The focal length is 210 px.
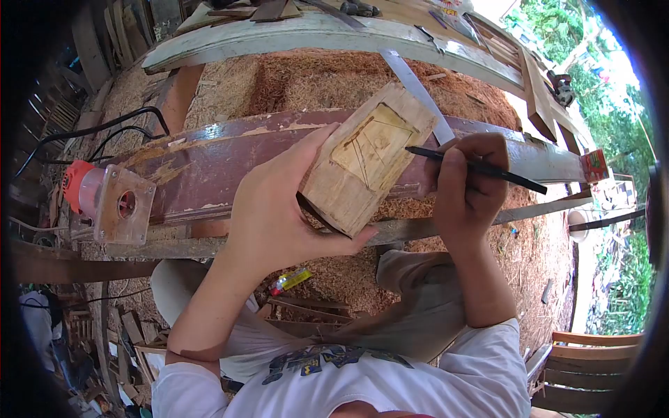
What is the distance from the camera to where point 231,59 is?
2.492ft

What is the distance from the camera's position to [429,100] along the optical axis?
287 mm

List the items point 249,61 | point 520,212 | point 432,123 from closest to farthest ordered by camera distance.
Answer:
1. point 432,123
2. point 520,212
3. point 249,61

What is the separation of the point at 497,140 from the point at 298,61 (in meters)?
0.89

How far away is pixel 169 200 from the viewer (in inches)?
7.91

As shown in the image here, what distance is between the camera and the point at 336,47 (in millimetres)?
346

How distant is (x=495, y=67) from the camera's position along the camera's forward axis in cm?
39.2

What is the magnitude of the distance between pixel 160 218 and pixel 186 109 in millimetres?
312

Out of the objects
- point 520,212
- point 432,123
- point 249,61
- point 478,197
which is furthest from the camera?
point 249,61

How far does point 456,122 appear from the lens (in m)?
0.30

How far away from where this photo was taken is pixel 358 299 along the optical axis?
82.7 cm

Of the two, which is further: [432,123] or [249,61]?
[249,61]

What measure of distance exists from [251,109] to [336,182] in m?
0.74

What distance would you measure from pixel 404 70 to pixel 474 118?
798 mm

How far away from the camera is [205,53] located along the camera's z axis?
27.8cm

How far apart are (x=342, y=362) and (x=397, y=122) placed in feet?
1.06

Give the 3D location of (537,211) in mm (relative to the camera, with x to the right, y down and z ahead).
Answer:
(476, -10, 343)

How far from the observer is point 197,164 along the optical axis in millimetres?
213

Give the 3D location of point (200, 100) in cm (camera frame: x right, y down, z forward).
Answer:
(-65.8, -54.9, 75.7)

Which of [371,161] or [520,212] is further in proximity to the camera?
[520,212]

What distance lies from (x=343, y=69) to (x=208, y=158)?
768 mm

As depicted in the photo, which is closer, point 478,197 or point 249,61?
point 478,197

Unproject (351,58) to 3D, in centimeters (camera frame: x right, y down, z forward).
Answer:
(6.3, -69.8, 76.2)
